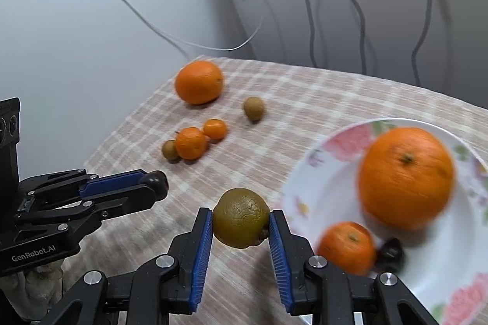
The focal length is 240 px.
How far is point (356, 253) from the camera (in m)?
0.118
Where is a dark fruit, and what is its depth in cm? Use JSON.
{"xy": [391, 256], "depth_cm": 11.7}
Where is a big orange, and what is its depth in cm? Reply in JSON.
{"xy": [406, 179], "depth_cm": 11.3}
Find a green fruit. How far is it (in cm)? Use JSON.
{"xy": [241, 214], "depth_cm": 11.4}
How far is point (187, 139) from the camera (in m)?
0.265
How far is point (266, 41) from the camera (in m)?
0.561
